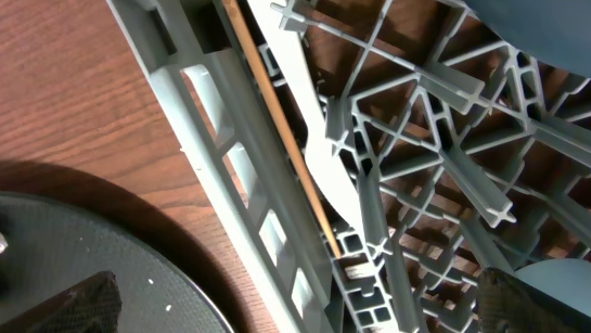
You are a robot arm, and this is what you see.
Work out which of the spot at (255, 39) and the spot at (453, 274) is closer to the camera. spot at (255, 39)
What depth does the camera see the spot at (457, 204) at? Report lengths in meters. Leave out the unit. 0.236
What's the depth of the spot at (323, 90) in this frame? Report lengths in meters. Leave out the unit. 0.221
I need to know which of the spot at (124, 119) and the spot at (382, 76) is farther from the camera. spot at (124, 119)
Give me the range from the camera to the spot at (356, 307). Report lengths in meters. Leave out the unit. 0.263
